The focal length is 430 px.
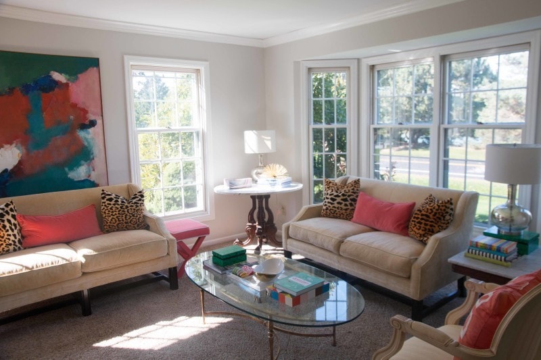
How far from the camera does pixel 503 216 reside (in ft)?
10.1

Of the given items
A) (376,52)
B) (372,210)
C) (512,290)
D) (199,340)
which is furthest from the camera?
(376,52)

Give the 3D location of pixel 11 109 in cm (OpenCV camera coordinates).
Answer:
(-232, -63, 381)

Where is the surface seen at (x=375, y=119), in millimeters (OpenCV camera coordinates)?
(1206, -698, 4887)

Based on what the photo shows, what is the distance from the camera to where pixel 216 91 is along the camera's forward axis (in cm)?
506

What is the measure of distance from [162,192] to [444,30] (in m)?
3.29

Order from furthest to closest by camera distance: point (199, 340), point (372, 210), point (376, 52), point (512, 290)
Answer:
1. point (376, 52)
2. point (372, 210)
3. point (199, 340)
4. point (512, 290)

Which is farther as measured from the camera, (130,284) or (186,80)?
(186,80)

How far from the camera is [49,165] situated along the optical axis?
404 cm

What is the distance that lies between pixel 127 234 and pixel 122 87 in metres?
1.62

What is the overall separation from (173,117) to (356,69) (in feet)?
7.06

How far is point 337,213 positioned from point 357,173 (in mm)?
1058

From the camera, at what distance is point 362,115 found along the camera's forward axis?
491cm

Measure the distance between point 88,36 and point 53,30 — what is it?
31cm

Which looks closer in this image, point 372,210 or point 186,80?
point 372,210

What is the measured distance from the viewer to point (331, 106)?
507cm

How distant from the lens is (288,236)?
4.16 m

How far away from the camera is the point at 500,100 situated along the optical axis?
3.81m

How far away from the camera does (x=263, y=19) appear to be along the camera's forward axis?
4230 mm

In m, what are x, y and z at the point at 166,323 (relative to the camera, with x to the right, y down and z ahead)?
(-0.79, 1.08, 3.20)

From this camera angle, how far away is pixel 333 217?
4160 mm

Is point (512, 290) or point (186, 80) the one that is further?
point (186, 80)

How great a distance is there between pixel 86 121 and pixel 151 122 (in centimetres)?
72
